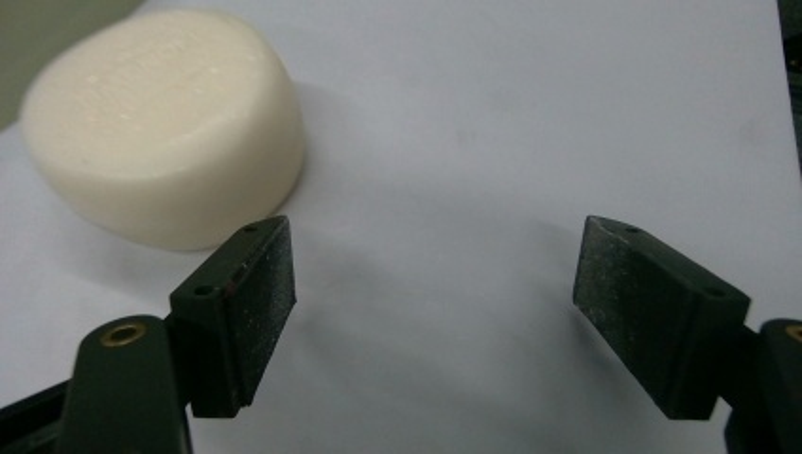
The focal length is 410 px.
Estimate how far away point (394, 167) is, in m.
0.131
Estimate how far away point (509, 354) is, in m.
0.104
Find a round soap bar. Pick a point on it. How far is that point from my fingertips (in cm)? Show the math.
Where the fingertips would meet: at (432, 250), depth: about 11.2 cm
Round soap bar: at (163, 129), depth: about 9.4 cm
Forward = object depth - fingertip depth = 9.4 - 11.2 = -1.8 cm
Right of the fingertips: about -6.3 cm
Down from the fingertips: about -2.9 cm
Straight-line distance = sqrt(forward^2 + right^2 + down^2) = sqrt((-1.8)^2 + (-6.3)^2 + (-2.9)^2) = 7.2 cm
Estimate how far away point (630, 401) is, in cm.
9.9
